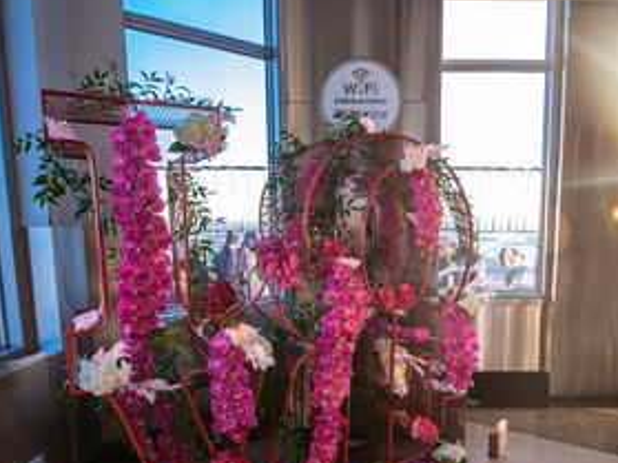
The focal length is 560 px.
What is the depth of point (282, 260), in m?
2.209
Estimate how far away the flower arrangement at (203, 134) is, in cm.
198.0
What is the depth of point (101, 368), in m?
1.850
